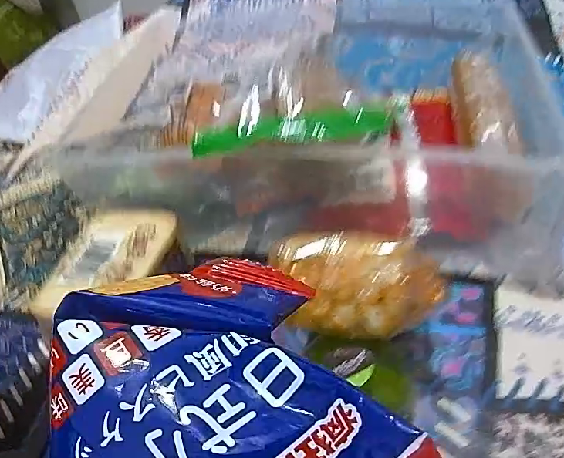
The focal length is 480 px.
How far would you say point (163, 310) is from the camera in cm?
9.5

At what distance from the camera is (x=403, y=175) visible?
183 mm

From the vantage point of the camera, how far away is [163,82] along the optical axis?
0.420 meters

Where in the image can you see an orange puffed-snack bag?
(349, 286)

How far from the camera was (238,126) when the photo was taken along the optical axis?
198mm

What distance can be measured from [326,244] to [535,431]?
0.356 ft

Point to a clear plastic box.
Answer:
(496, 217)

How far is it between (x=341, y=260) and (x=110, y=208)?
0.148m

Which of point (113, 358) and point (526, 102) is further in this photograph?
point (526, 102)

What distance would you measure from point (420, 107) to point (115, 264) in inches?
7.45

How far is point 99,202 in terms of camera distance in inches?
9.62

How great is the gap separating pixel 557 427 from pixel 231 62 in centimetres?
36.8

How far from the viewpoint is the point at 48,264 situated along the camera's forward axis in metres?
0.279

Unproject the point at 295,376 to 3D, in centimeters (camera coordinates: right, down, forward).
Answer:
(0.3, 2.6, 8.1)

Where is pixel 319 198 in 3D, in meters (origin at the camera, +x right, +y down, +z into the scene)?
(0.016, -0.013, 0.206)

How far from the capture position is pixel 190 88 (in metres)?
0.265

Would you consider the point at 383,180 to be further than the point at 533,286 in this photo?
No

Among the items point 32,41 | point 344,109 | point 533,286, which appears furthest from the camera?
point 32,41

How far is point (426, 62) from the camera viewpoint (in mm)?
348
